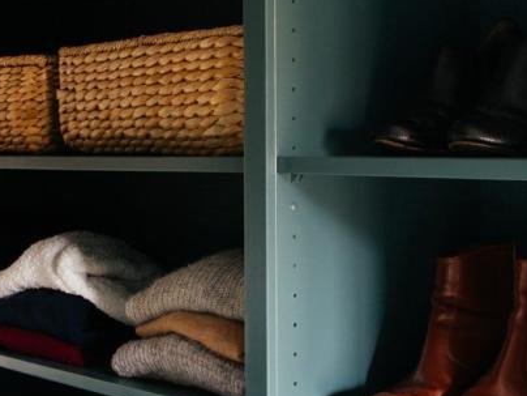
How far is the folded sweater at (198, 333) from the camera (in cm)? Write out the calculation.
Edge pixels: (135, 328), (244, 357)
Real size parallel to the image plane ≈ 14.9 cm
Apparent size = √((244 - 135)² + (357 - 328)²) = 113 px
Focal length ≈ 1220 px
Depth = focal length · real size / apparent size = 1220 · 14.9 / 113 = 160.9 cm
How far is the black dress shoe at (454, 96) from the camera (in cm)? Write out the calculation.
Edge pixels: (499, 23), (403, 154)
Real size parallel to the image plane ≈ 18.4 cm
Apparent size = √((499 - 403)² + (154 - 23)²) = 162 px
Depth = focal length · real size / apparent size = 1220 · 18.4 / 162 = 138.6 cm
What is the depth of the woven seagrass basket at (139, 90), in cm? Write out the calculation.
Edge pixels: (56, 90), (245, 90)
Real size parallel to the image plane ≈ 25.8 cm
Apparent size = 245 - 56 = 189 px
Depth = focal length · real size / apparent size = 1220 · 25.8 / 189 = 166.5 cm
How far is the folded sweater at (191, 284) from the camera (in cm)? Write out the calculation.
Edge pixels: (125, 304), (244, 298)
Real size parallel to the image plane ≈ 16.3 cm
Apparent size = √((244 - 125)² + (304 - 298)²) = 119 px
Depth = focal length · real size / apparent size = 1220 · 16.3 / 119 = 167.1 cm
